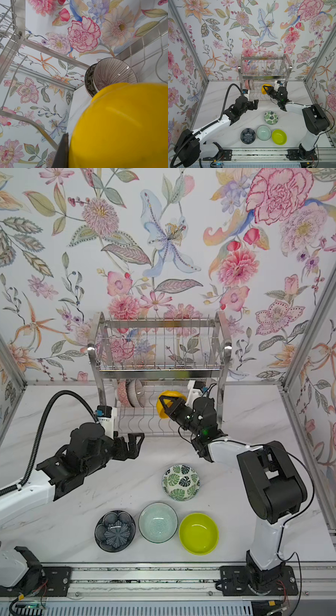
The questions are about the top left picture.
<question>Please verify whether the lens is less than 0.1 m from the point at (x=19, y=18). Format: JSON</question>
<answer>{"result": false}</answer>
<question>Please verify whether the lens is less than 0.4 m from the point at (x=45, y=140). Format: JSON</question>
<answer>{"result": false}</answer>
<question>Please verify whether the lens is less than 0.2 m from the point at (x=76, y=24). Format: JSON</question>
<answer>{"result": false}</answer>
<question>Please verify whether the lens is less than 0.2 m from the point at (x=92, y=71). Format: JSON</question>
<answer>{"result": false}</answer>
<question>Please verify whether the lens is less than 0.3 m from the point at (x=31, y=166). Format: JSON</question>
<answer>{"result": false}</answer>
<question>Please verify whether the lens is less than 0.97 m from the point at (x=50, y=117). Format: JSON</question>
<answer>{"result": true}</answer>
